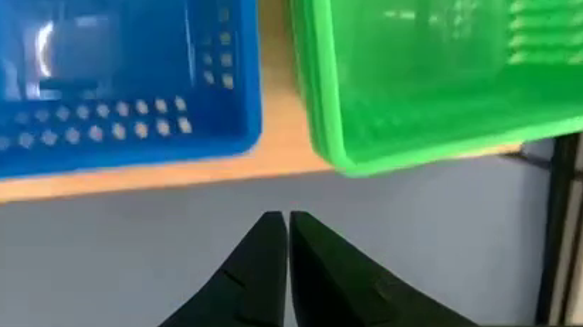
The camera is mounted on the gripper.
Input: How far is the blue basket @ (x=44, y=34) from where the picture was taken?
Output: Around 17.2cm
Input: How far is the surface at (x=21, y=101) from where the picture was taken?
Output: Around 17.2cm
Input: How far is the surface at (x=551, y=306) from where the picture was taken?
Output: Around 33.1cm
